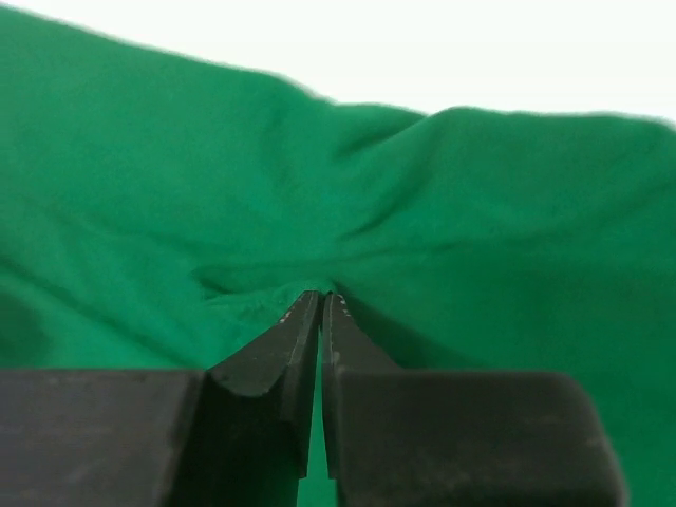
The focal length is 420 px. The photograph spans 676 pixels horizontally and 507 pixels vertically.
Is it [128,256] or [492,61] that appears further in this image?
[128,256]

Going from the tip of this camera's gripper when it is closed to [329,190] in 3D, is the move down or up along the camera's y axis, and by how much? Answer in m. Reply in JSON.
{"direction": "up", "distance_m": 0.044}

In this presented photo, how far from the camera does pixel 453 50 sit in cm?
14.4

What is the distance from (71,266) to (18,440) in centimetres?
25.7

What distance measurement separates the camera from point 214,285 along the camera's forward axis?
20.2cm

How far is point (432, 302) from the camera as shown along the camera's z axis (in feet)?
0.529

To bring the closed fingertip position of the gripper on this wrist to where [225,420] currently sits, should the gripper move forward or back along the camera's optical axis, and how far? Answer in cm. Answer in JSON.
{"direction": "back", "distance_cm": 10.2}

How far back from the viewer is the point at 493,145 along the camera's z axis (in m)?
0.138

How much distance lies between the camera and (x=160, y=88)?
7.67 inches

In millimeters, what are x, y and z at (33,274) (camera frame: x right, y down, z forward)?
(-198, 9, 265)

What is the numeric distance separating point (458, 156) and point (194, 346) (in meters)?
0.161

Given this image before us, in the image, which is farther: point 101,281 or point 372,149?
point 101,281

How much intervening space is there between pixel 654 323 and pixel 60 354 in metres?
0.316

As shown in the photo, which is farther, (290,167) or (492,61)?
(290,167)

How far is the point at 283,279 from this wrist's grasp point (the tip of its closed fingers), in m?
0.040

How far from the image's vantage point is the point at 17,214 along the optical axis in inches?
10.12

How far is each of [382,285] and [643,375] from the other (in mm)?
95

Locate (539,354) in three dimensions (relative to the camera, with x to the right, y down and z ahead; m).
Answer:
(0.073, 0.034, 0.150)

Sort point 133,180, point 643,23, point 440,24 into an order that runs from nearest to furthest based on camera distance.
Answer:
point 643,23, point 440,24, point 133,180

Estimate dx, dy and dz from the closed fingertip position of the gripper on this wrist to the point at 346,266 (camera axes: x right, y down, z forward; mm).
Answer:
(10, -14, 21)

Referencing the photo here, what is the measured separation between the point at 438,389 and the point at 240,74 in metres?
0.173

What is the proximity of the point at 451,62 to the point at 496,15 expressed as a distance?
0.065ft

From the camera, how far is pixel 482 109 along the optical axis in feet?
0.452

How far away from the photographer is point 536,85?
0.135 meters

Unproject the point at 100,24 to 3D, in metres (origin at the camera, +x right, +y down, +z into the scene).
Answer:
(-0.124, -0.122, 0.213)

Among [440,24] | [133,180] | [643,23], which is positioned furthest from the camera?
[133,180]

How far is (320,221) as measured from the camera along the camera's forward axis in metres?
0.167
